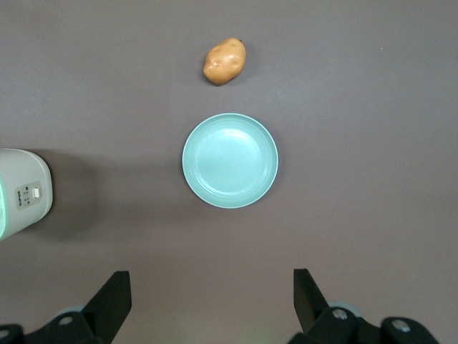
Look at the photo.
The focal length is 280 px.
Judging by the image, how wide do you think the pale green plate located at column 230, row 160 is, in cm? 20
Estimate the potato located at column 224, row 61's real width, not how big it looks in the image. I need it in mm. 92
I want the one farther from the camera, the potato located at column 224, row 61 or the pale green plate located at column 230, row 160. pale green plate
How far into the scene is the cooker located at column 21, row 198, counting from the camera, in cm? 49
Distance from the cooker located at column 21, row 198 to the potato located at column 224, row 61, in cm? 44
